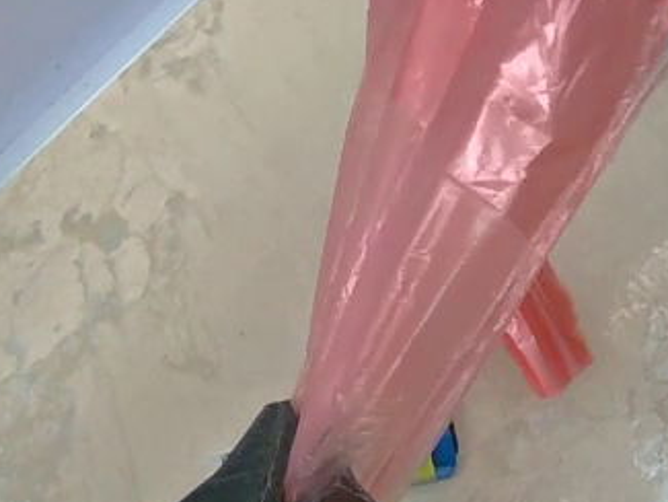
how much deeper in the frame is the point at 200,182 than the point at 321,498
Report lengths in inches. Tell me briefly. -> The gap is 16.3 inches.
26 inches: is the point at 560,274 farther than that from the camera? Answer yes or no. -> No.
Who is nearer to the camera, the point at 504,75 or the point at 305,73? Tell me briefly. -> The point at 504,75 sits closer.
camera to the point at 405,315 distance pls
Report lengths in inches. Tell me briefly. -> 5.4 inches from the camera.
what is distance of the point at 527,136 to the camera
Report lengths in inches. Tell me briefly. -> Depth: 6.0 inches.
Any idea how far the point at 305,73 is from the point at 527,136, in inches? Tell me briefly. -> Looks like 15.6 inches.
